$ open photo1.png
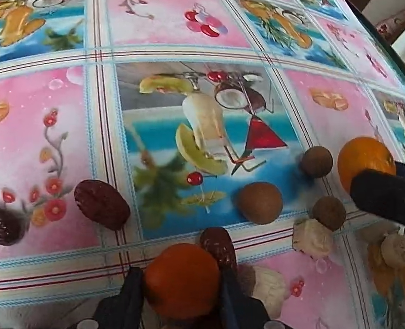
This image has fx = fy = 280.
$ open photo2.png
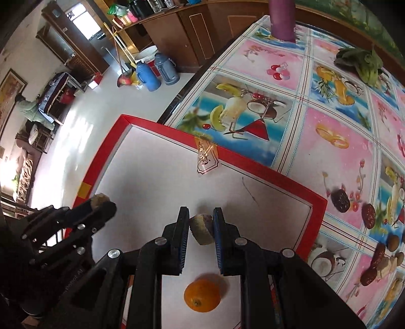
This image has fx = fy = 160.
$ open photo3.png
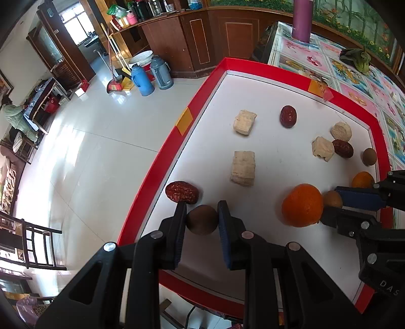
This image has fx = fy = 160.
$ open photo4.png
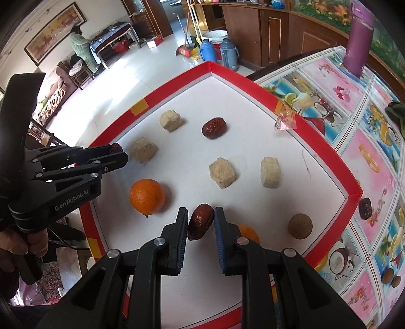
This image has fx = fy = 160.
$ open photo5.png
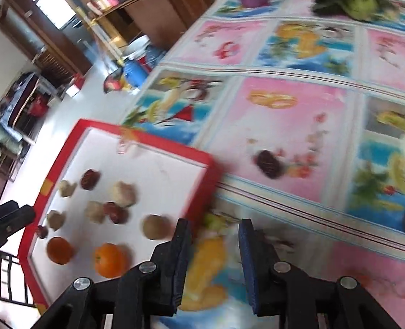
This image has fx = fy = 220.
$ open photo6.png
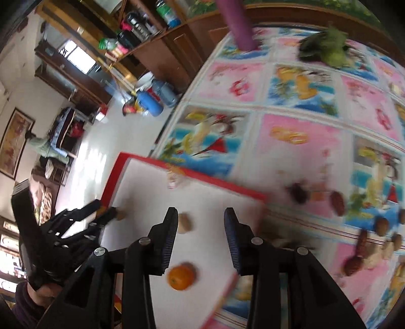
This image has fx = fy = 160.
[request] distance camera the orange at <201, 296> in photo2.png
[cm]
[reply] Approximately 9.7 centimetres.
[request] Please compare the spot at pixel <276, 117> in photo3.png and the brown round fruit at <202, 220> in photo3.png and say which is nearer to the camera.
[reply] The brown round fruit at <202, 220> in photo3.png is in front.
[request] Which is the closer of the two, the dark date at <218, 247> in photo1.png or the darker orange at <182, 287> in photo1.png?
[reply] The darker orange, it seems.
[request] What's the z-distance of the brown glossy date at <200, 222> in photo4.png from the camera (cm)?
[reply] It's about 11.3 centimetres away.
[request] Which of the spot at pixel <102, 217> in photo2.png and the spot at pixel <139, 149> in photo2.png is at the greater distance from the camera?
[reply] My answer is the spot at pixel <139, 149> in photo2.png.
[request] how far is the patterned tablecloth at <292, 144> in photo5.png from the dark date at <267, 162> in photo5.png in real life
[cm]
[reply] Just about 3.5 centimetres.
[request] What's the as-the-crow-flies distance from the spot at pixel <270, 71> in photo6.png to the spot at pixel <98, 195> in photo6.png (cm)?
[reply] About 207.7 centimetres, straight-line.
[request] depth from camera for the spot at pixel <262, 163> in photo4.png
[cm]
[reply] 13.3 centimetres.
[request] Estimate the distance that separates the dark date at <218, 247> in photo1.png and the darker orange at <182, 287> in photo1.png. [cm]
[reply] About 3.5 centimetres, straight-line.
